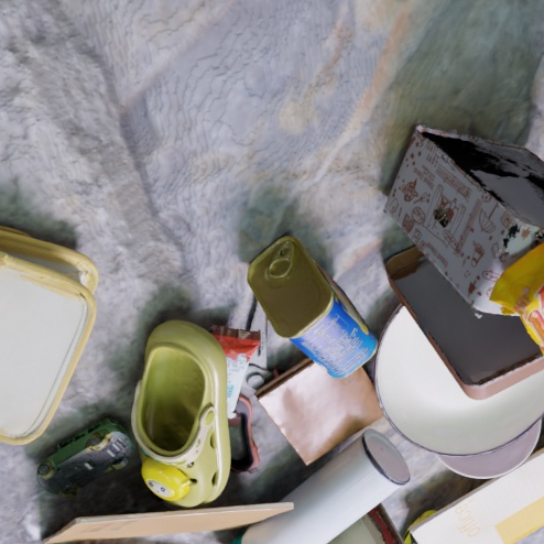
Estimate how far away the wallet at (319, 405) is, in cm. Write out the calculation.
Opposite edges: (278, 428), (366, 371)
True size ≈ 10.1 cm
Apparent size = sqrt((366 - 278)^2 + (428 - 371)^2) = 105 px
Focal length ≈ 1010 px
Depth = focal length * true size / apparent size = 1010 * 10.1 / 105 = 97.2 cm
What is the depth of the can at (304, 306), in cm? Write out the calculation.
Opposite edges: (258, 254), (357, 369)
True size ≈ 12.7 cm
Apparent size = sqrt((357 - 258)^2 + (369 - 254)^2) = 152 px
Depth = focal length * true size / apparent size = 1010 * 12.7 / 152 = 84.4 cm
